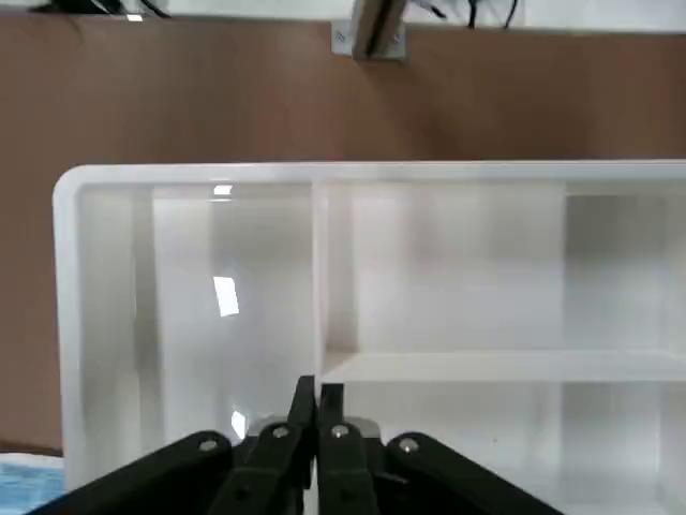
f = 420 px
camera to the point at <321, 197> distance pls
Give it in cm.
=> It's about 15.6 cm away.
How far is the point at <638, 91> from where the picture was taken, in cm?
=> It's roughly 45.8 cm from the lens.
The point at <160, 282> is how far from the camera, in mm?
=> About 169 mm from the camera.
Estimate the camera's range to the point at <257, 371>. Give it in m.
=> About 0.172 m.
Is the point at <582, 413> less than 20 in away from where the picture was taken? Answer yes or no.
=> Yes.
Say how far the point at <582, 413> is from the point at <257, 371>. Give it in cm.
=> Estimated: 13.6 cm.
